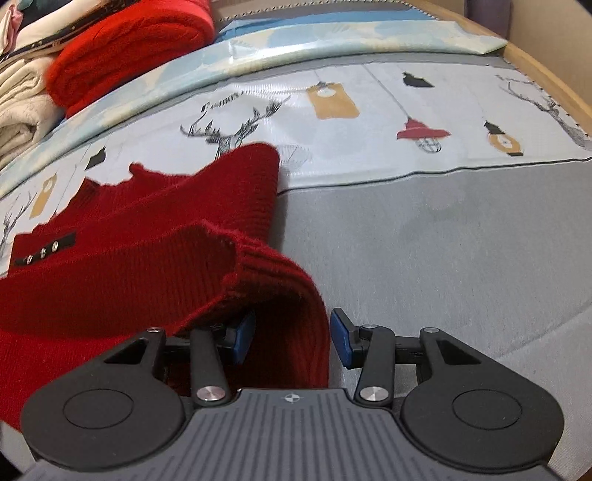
Looking at the spot at pixel [96, 268] and the spot at pixel [142, 136], what sits nearer the lens is the spot at pixel [96, 268].
The photo places the spot at pixel [505, 338] at a depth of 16.9 centimeters.
The spot at pixel [106, 280] lies at roughly 16.3 centimeters from the camera.
Measured from the camera, the closer of the spot at pixel [392, 101] and the spot at pixel [107, 130] is the spot at pixel [392, 101].
The photo places the spot at pixel [448, 71] at a depth of 39.1 centimeters.
